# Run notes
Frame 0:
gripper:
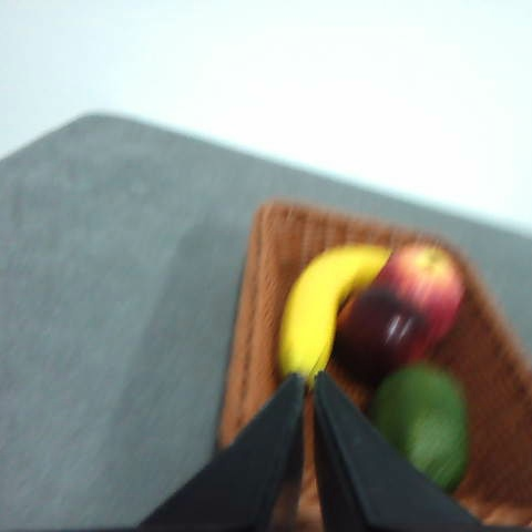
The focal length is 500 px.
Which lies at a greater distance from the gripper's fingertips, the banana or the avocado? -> the banana
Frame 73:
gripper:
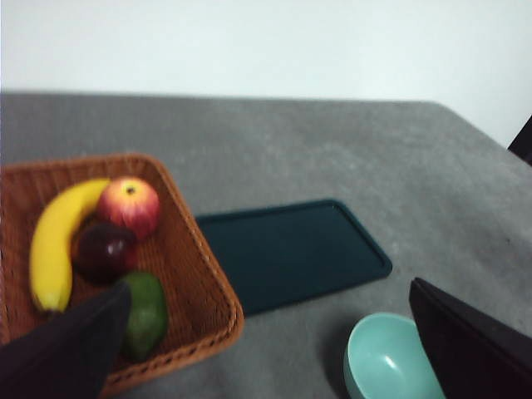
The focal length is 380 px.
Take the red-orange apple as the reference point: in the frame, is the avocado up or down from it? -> down
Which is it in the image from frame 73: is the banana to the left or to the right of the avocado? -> left
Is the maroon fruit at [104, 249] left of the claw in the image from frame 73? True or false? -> true
